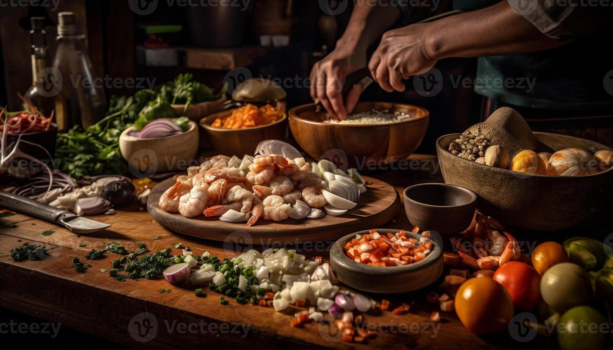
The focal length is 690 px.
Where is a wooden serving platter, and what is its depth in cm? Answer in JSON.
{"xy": [288, 228], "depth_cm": 93.0}
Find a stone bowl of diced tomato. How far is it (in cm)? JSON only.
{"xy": [387, 260], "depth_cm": 81.7}
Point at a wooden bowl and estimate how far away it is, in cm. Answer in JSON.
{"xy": [360, 135], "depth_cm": 113.0}
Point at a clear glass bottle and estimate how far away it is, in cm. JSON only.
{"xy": [77, 78], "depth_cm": 136.9}
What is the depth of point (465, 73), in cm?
150.0
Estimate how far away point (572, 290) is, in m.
0.751
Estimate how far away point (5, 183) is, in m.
1.191
